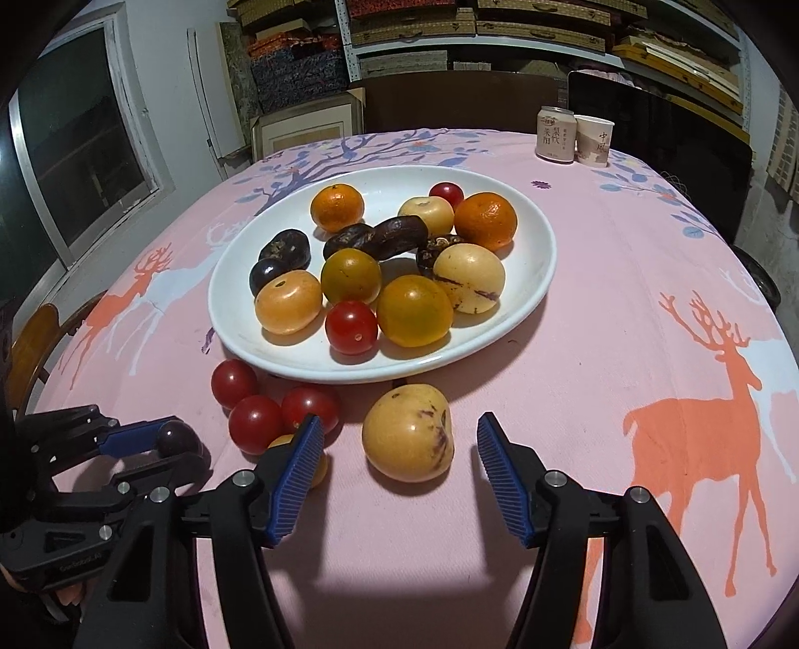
Where should a robot be, right or left of the white plate located at column 541, row 260, to push it away from the side edge of the picture it's nearest?
[1] left [2] right
Answer: 2
Suppose a robot labels objects in order along a horizontal pass, and the yellow pear gets an earlier label than the plum. Did it start at the left or right?
[1] left [2] right
Answer: 2
Tapping the yellow pear on its right side as the camera sees it: will that move the yellow pear away from the paper cup?
[1] yes [2] no
Answer: 1
Ranked by vertical place in the image, with rank 1 nearest the top edge, which of the yellow pear or the paper cup has the higher-numbered rank?
[1] the paper cup [2] the yellow pear
Answer: 2
After a 90-degree counterclockwise rotation of the image, is the paper cup positioned below or above the plum?
[1] below [2] above
Answer: 2
In 'the yellow pear is ___ the camera than the paper cup', which phrase, closer to or farther from, would make the sentence right?
[1] farther from [2] closer to
Answer: 2
